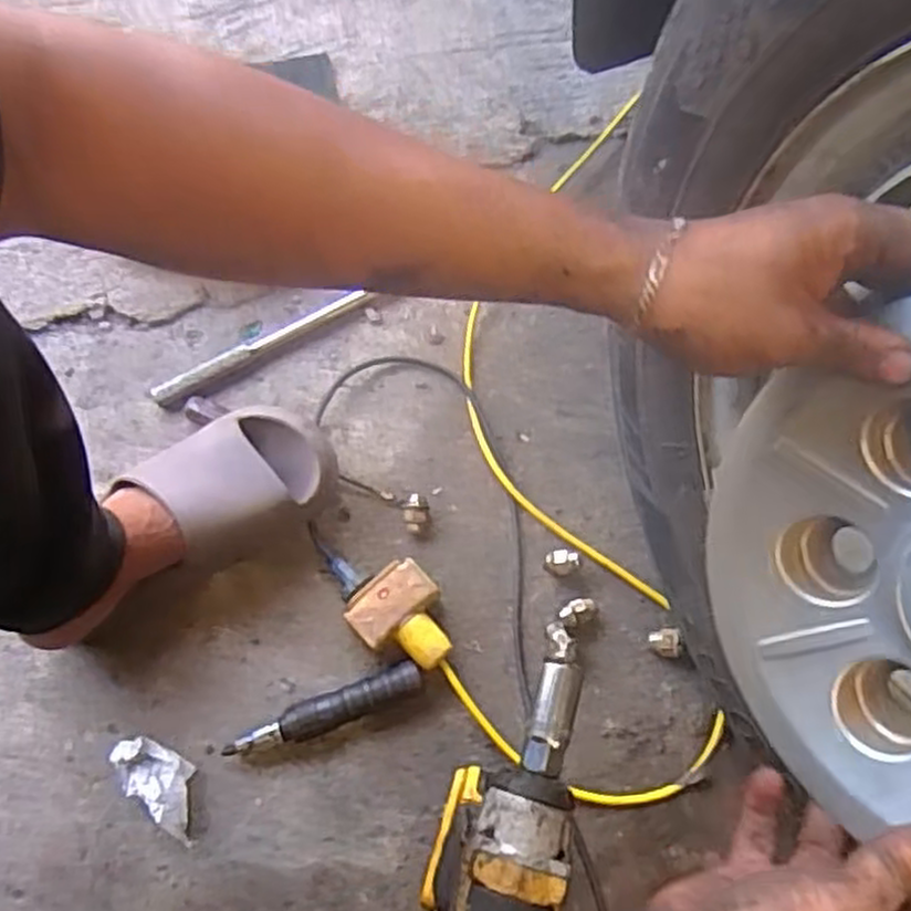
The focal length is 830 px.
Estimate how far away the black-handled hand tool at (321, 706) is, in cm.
70.5
